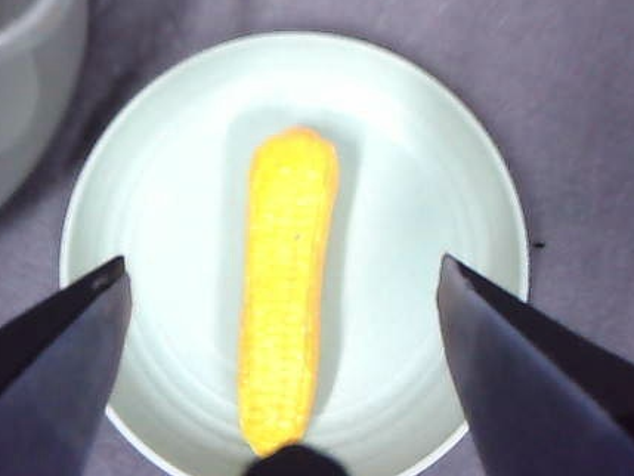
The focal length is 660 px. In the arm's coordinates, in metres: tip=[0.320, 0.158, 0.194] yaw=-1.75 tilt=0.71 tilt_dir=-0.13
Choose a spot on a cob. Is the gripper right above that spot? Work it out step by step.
Cob: pixel (285, 289)
Where the gripper would land: (296, 324)
Gap right in the picture ≈ -0.004 m
Gap up in the picture ≈ 0.013 m
Picture right, in the arm's axes = (cos(yaw), sin(yaw)) = (cos(-1.75), sin(-1.75)) = (-0.178, -0.984)
Picture up, in the arm's axes = (-sin(yaw), cos(yaw)) = (0.984, -0.178)
Move = gap right * picture right + gap up * picture up = -0.004 * (-0.178, -0.984) + 0.013 * (0.984, -0.178) = (0.014, 0.002) m
Target = tip + move = (0.320, 0.158) + (0.014, 0.002) = (0.334, 0.160) m
Distance to move = sqrt(0.014^2 + 0.002^2) = 0.014 m
Lined up (within 0.02 m)? 0.014 < 0.02, so yes
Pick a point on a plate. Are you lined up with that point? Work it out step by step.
Plate: pixel (155, 192)
Where the gripper would land: (296, 324)
Gap right in the picture ≈ -0.068 m
Gap up in the picture ≈ 0.062 m
Picture right, in the arm's axes = (cos(yaw), sin(yaw)) = (cos(-1.75), sin(-1.75)) = (-0.178, -0.984)
Picture up, in the arm's axes = (-sin(yaw), cos(yaw)) = (0.984, -0.178)
Move = gap right * picture right + gap up * picture up = -0.068 * (-0.178, -0.984) + 0.062 * (0.984, -0.178) = (0.073, 0.056) m
Target = tip + move = (0.320, 0.158) + (0.073, 0.056) = (0.393, 0.214) m
Distance to move = sqrt(0.073^2 + 0.056^2) = 0.092 m
Lined up (within 0.02 m)? 0.092 >= 0.02, so no
